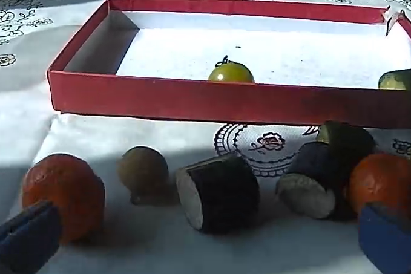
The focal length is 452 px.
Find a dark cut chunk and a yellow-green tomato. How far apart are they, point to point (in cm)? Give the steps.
Dark cut chunk: at (220, 192), depth ≈ 22.1 cm
Yellow-green tomato: at (229, 73), depth ≈ 32.9 cm
Offset across the image ≈ 6.5 cm
Depth offset = 32.9 - 22.1 = 10.8 cm
Distance = √(offset across the image² + depth offset²) = √(6.5² + 10.8²) = 12.6 cm
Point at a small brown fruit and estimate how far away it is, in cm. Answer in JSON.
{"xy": [144, 166], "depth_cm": 24.7}
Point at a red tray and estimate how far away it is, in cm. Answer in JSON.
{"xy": [253, 101], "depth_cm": 31.3}
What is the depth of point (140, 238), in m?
0.22
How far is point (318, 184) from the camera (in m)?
0.22
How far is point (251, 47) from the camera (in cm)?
44.0
